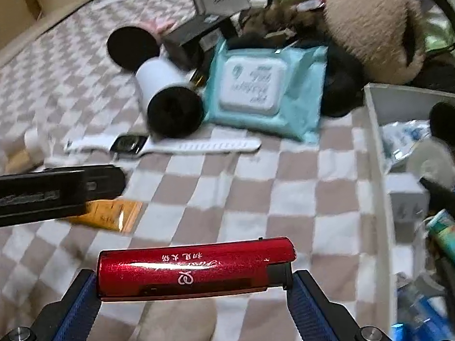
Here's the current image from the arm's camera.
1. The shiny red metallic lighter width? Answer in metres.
0.02 m
